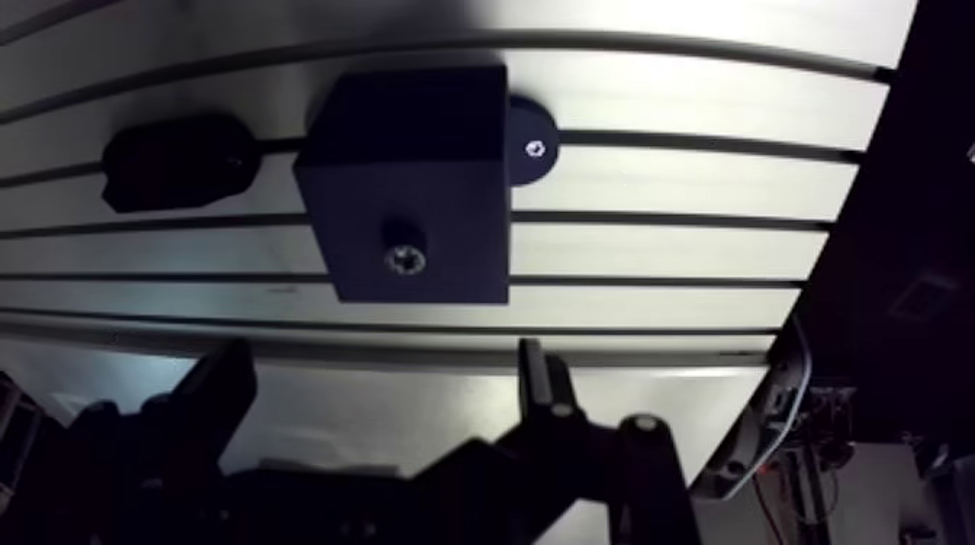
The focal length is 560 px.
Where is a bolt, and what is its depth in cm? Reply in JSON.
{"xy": [404, 255], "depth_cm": 20.8}
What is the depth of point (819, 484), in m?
2.055
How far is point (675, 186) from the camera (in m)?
0.265
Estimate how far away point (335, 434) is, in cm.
48.1
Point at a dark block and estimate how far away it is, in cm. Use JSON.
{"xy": [401, 177], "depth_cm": 18.6}
